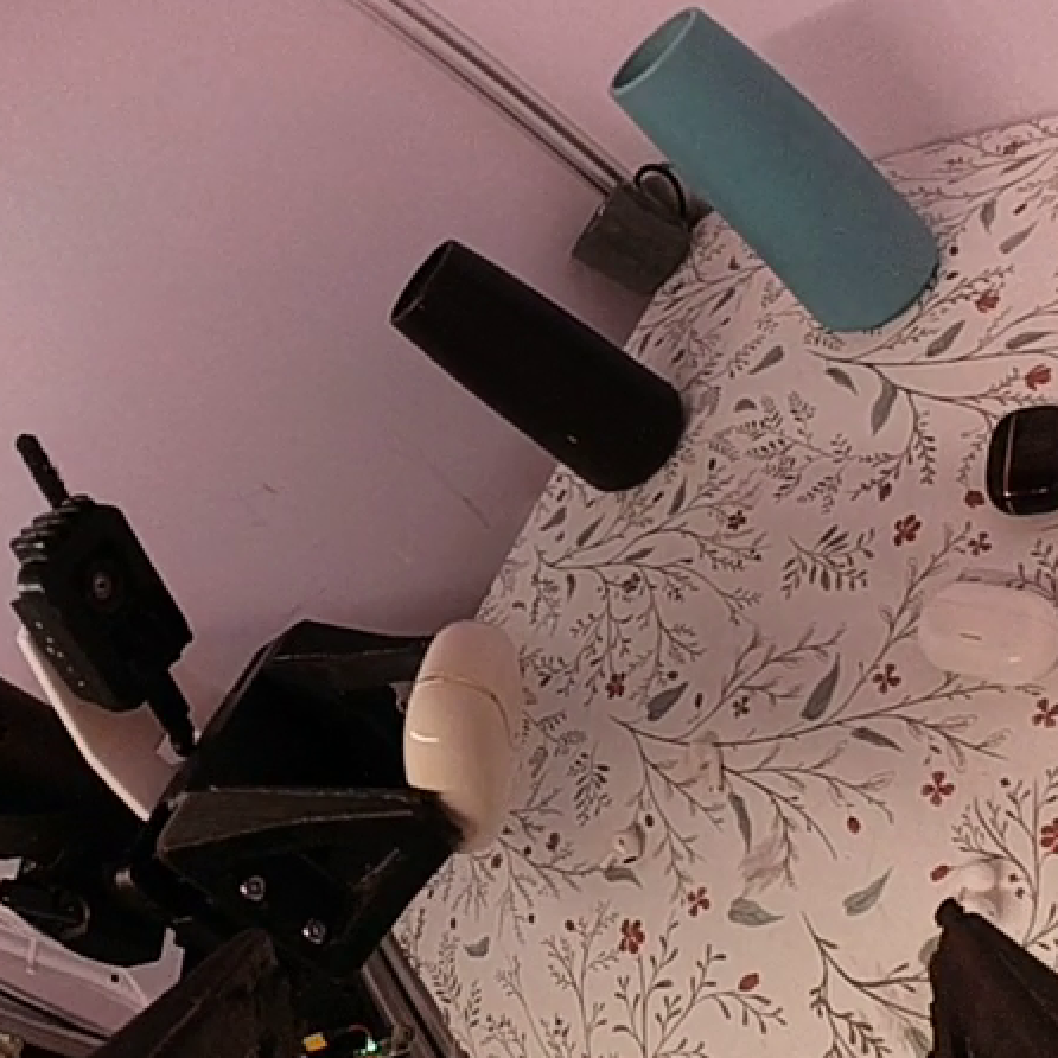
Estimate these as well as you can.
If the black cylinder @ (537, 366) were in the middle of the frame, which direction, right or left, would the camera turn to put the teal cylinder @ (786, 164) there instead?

Right

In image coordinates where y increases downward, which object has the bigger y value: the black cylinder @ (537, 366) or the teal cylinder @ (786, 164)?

The black cylinder

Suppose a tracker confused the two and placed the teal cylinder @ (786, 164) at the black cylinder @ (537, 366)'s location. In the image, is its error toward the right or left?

Left

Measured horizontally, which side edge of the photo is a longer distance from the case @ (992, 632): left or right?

Left

